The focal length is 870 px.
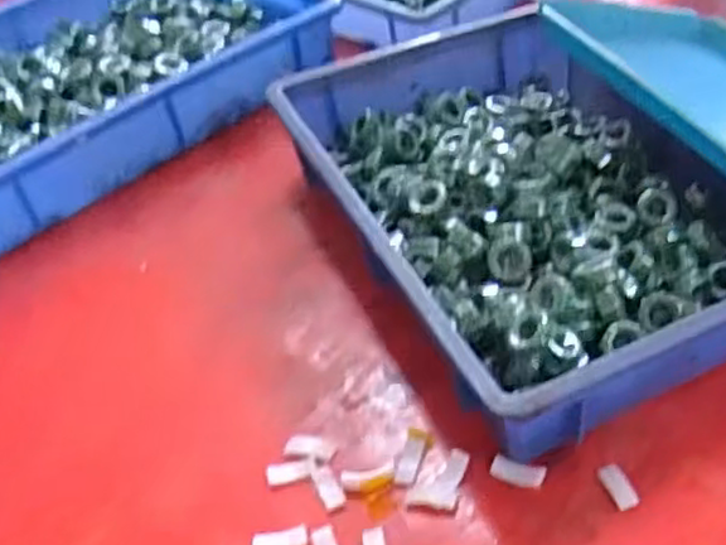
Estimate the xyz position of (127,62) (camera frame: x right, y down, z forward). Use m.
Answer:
(-0.227, -0.210, 0.946)

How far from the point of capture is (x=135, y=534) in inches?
22.45

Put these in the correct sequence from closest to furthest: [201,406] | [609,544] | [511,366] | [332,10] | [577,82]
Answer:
1. [609,544]
2. [511,366]
3. [201,406]
4. [577,82]
5. [332,10]

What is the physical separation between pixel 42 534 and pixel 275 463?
0.476 feet

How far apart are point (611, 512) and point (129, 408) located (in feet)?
1.13

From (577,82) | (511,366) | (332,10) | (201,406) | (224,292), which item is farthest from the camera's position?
(332,10)

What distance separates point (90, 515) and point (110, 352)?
13.5 centimetres

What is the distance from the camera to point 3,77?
939mm

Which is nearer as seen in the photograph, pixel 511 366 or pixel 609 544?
pixel 609 544

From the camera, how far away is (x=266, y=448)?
0.59 m

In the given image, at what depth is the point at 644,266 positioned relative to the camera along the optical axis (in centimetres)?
59.0

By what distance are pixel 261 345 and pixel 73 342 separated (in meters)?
0.14

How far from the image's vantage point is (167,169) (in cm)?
90.2

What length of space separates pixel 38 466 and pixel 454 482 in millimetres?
281

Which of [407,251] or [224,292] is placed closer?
[407,251]

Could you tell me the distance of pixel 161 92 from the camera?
0.84 m

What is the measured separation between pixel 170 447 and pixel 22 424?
11.4cm

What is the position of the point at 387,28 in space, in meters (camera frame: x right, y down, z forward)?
(0.030, -0.258, 0.942)

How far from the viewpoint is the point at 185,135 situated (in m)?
0.87

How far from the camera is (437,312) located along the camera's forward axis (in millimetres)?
552

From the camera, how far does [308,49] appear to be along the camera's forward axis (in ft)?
3.02

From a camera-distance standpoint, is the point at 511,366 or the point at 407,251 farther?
the point at 407,251

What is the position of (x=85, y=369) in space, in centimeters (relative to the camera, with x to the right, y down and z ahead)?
(-19.6, 7.1, 68.3)
